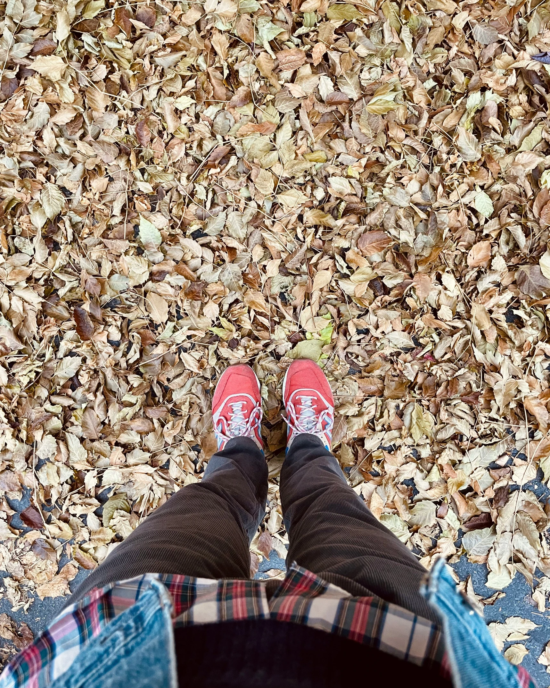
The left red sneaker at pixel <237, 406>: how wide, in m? About 0.10 m.
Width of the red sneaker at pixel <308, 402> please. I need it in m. About 0.10 m.
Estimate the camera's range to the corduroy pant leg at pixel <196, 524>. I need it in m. About 0.66 m.
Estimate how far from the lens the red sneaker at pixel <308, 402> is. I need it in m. About 0.93 m.
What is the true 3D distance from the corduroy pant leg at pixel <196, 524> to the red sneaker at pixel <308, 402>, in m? About 0.35 m.
